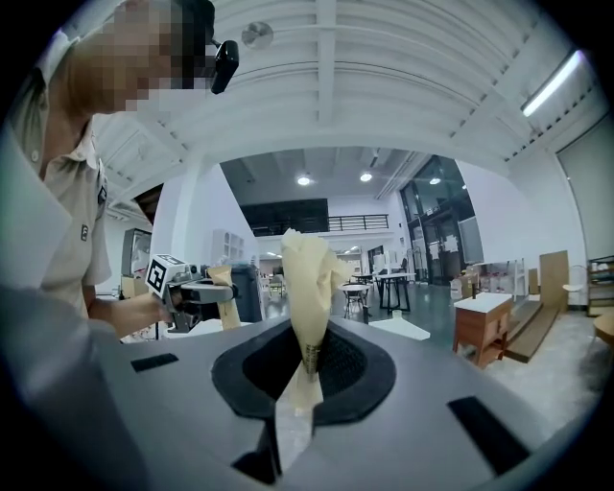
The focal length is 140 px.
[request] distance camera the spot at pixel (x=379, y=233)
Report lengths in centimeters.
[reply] 712.0 centimeters or so.
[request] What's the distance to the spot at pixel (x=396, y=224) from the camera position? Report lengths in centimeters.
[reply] Somewhere near 657.6 centimeters.
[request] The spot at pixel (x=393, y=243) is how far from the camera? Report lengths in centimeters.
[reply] The camera is 697.9 centimeters from the spot at pixel (x=393, y=243).
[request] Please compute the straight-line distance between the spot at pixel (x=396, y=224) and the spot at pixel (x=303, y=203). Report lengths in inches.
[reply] Approximately 198.8 inches.
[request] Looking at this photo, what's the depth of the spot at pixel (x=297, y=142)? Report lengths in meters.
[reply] Somewhere near 1.425 meters.
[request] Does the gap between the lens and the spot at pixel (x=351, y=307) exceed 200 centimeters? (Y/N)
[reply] Y
